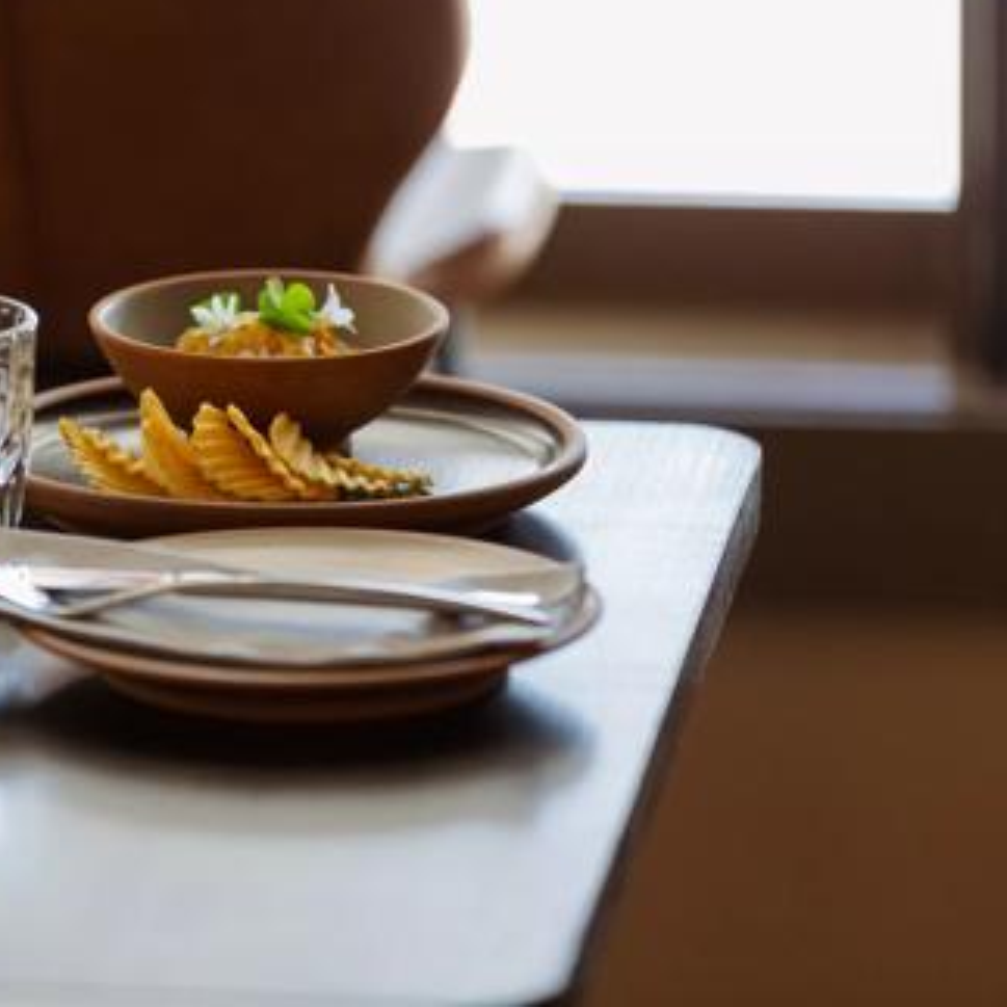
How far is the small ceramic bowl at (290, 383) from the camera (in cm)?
170.4
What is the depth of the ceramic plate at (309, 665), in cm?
144.3
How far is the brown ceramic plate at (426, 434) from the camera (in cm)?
173.4
